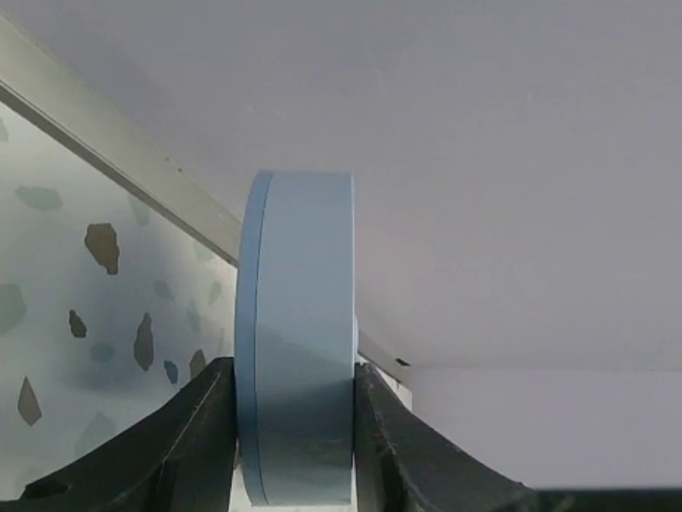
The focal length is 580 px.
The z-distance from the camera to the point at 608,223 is 11.2in.
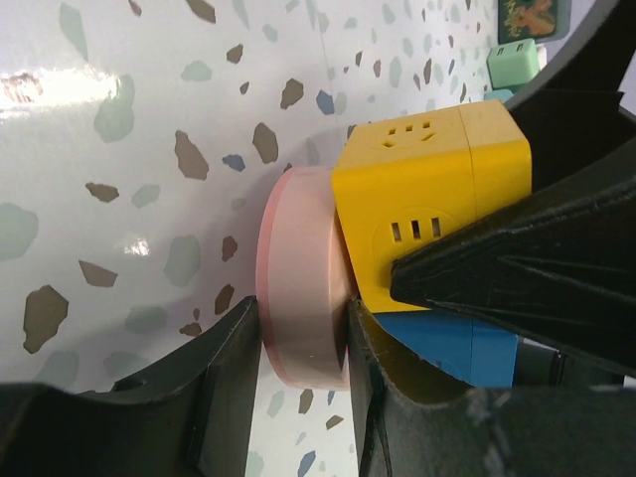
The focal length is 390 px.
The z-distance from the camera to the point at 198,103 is 6.0in.
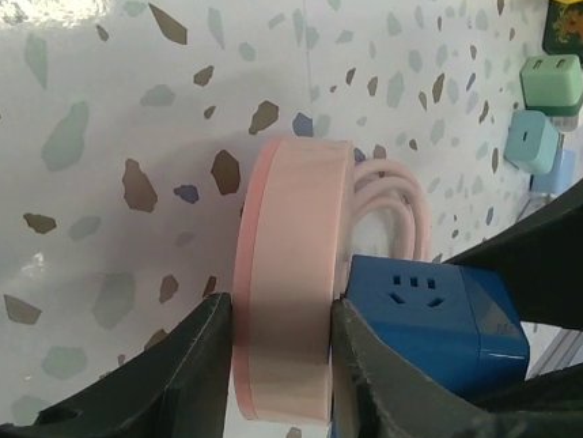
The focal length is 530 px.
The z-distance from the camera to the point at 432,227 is 14.1in.
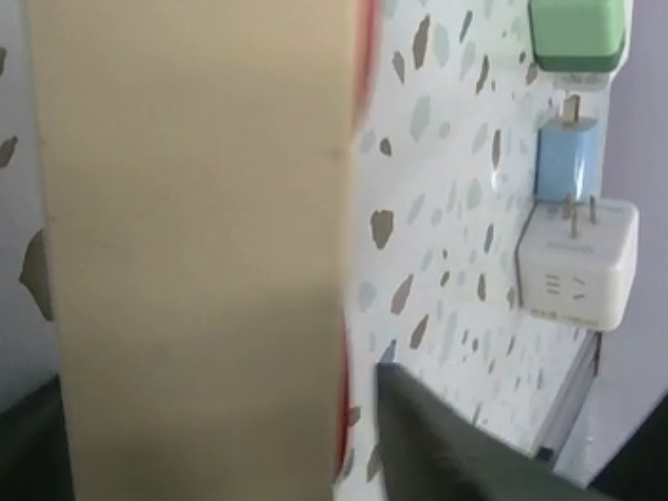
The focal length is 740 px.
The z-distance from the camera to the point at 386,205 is 10.6in.
